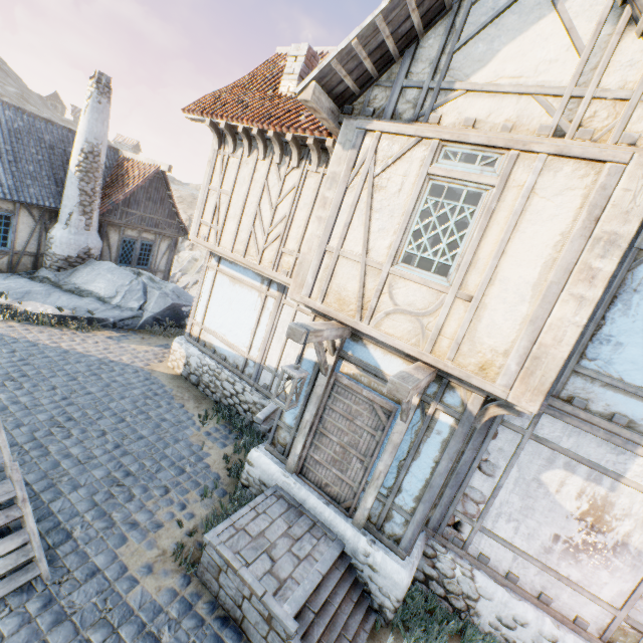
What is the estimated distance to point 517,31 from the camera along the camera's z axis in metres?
4.08

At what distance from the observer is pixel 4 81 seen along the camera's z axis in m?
63.4

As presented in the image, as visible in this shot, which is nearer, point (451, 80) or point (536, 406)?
point (536, 406)

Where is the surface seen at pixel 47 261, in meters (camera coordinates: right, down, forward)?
(-10.46, -2.28, 12.28)

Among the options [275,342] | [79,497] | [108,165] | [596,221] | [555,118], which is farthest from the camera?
[108,165]

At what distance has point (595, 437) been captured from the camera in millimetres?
4574

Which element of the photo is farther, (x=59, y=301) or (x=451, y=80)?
(x=59, y=301)

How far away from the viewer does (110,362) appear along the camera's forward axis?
9.19m

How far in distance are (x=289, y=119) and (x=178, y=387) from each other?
7.39 m

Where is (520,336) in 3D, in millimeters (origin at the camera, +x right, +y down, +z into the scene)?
(2432, 178, 3920)

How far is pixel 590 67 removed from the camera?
12.2 feet

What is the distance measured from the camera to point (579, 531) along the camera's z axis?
4.72 metres

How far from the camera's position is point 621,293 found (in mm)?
4363

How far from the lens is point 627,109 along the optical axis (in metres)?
3.54

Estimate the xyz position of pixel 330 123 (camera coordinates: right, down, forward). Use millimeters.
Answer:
(140, -3264, 5289)

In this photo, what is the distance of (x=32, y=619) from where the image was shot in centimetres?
370

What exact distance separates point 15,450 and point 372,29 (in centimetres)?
871

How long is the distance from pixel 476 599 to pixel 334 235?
633cm

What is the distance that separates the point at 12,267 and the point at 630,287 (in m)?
17.7

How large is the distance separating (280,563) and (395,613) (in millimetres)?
2040

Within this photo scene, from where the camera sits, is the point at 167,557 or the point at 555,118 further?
the point at 167,557

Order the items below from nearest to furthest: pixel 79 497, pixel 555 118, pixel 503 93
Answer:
pixel 555 118
pixel 503 93
pixel 79 497

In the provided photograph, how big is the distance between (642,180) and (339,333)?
3.85 m
